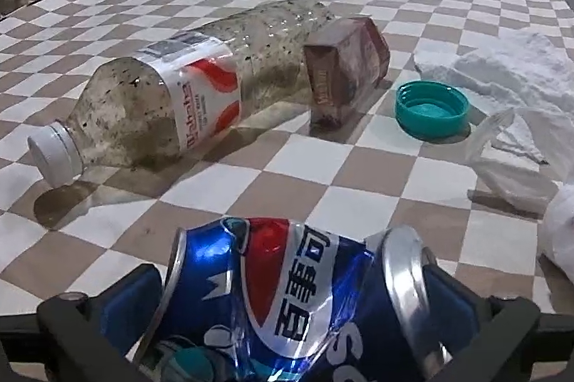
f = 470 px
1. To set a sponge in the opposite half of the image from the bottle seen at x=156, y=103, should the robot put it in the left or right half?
right
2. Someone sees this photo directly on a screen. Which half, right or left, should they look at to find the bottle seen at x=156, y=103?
left
